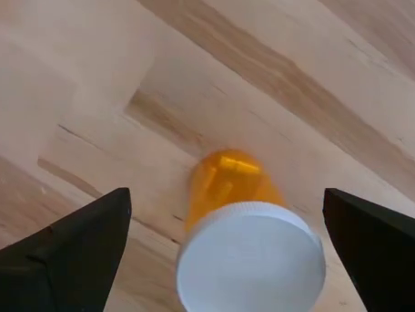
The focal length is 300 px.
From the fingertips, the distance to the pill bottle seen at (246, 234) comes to 2.8cm.
